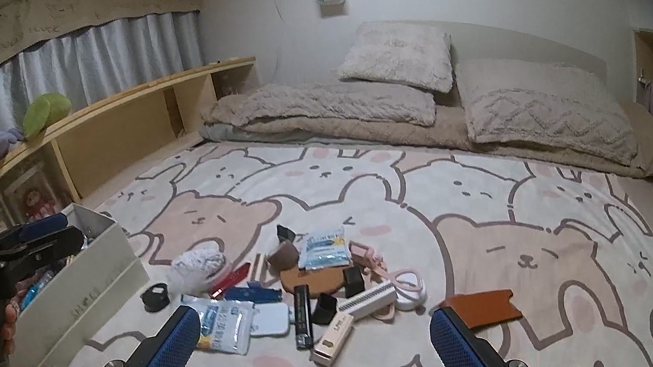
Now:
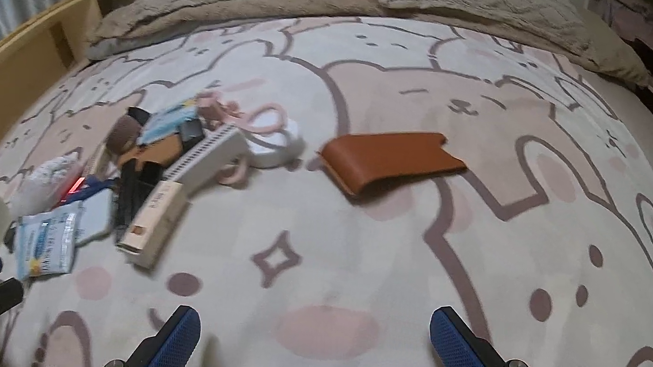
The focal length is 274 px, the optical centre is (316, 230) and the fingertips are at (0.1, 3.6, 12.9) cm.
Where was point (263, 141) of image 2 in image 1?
[405, 294]
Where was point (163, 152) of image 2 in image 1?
[326, 281]
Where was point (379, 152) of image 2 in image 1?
[473, 308]
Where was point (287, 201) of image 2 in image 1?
[418, 336]
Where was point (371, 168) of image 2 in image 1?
[469, 320]
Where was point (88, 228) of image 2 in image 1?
[263, 326]
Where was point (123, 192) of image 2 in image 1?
[302, 310]
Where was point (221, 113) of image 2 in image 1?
[372, 263]
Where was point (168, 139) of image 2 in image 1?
[326, 270]
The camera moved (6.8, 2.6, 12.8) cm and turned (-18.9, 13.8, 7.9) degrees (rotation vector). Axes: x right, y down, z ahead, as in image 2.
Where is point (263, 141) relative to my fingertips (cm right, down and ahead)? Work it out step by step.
In image 1: (405, 294)
Lens distortion: too large to triangulate
Depth ~ 19.1 cm
Right of the camera ~ -3.9 cm
Down from the camera ~ -6.6 cm
From the fingertips = (right, down, depth) - fingertips = (-3.9, -6.6, 19.1) - (0.1, 3.6, 12.9) = (-4.0, -10.2, 6.2) cm
Between the fingers? no
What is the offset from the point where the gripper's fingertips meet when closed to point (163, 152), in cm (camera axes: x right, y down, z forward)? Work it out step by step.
In image 1: (326, 281)
Lens distortion: too large to triangulate
Depth ~ 21.2 cm
Right of the camera ~ -13.8 cm
Down from the camera ~ -7.1 cm
From the fingertips = (right, down, depth) - fingertips = (-13.8, -7.1, 21.2) - (0.1, 3.6, 12.9) = (-13.9, -10.7, 8.3) cm
Between the fingers? no
